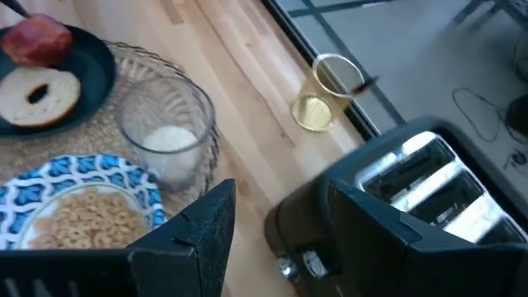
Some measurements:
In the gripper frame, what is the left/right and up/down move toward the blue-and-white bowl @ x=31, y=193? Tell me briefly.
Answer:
It's 26.7 cm left and 9.6 cm down.
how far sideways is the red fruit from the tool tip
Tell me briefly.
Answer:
I'd say 30.8 cm left.
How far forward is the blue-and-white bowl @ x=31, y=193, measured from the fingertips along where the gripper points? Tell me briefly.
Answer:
16.2 cm from the fingertips.
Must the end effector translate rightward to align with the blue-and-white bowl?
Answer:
No.
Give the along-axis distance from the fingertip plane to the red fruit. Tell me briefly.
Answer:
28.1 cm or so.
